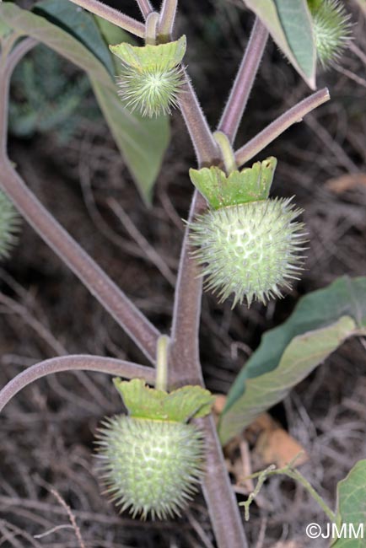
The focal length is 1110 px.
the spiny green fruit located at column 154, row 448 z distance from camera:
40 cm
the green leaf located at column 284, row 375 distance to camera:
46 cm
estimated depth of the thick stem located at column 186, row 312:
44 cm
the large spiny seed pod located at column 245, row 234 camera depth:
38 cm
camera-to-point at column 258, row 391 distance:
47 cm
the point at column 309, row 347 or the point at column 269, row 212 nearer camera:
the point at column 269, row 212
camera-to-point at column 172, row 77 distance:
37 cm
Euclidean distance the large spiny seed pod located at column 245, row 234 to the green leaf located at column 284, row 375:
10 cm
